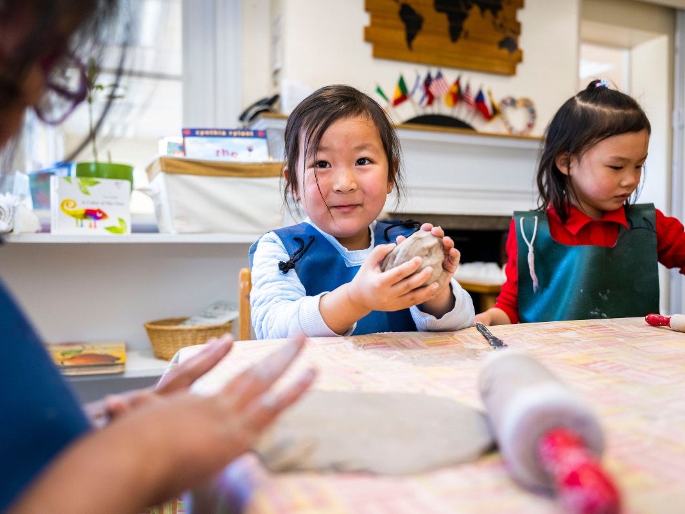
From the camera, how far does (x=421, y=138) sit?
2454 mm

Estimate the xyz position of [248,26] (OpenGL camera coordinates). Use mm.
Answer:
(-408, 996, -2436)

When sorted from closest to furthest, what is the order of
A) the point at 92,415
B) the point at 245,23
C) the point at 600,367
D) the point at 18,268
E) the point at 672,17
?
the point at 92,415, the point at 600,367, the point at 18,268, the point at 245,23, the point at 672,17

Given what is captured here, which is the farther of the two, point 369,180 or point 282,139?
point 282,139

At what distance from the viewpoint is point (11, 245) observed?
6.35 ft

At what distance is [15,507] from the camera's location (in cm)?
31

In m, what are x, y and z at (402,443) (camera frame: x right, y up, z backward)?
(0.04, -0.12, -0.37)

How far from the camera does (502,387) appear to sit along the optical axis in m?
0.37

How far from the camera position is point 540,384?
1.12ft

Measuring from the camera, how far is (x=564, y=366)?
1.96ft

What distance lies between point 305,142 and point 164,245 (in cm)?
127

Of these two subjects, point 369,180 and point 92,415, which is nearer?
point 92,415

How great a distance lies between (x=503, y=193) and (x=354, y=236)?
1.73 meters

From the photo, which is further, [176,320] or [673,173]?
[673,173]

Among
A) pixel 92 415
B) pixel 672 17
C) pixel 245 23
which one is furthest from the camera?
pixel 672 17

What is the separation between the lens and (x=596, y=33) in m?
3.42

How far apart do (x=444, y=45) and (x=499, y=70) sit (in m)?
0.31

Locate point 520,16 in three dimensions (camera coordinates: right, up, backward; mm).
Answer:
(873, 1176, -2734)

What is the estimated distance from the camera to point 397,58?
2.50 meters

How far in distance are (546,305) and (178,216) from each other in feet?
3.79

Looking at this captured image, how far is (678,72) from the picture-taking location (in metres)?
3.46

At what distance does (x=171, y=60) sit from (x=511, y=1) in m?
1.61

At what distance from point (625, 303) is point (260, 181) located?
1158mm
